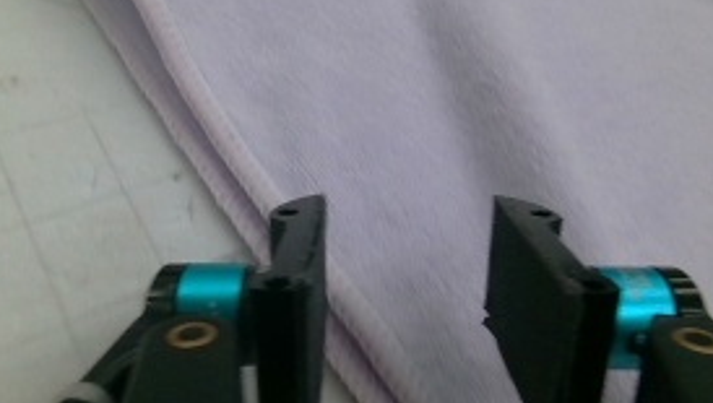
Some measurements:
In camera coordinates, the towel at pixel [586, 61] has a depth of 199 mm.
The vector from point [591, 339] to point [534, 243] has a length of 17 mm.
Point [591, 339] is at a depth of 72 mm.
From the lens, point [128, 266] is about 112 mm away.
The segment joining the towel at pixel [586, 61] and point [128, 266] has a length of 165 mm.
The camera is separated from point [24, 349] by 98 mm.
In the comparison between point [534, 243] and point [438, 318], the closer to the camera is point [534, 243].
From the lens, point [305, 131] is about 137 mm away.
